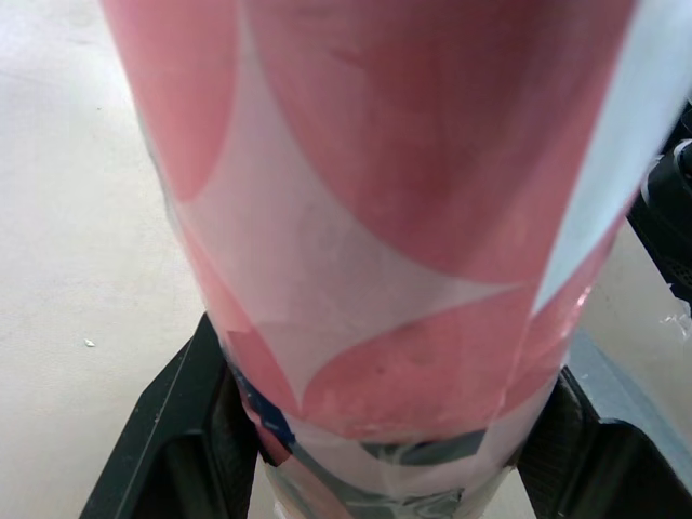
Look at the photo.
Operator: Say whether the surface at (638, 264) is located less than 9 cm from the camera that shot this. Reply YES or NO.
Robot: NO.
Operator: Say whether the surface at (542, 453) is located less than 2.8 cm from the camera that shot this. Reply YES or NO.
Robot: NO.
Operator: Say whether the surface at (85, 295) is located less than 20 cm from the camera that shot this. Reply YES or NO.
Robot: YES.
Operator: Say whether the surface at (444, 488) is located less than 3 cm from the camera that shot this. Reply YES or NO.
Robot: NO.
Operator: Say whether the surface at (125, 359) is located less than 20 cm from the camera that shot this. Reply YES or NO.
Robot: YES.
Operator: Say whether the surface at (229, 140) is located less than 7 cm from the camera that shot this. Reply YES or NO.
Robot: YES.
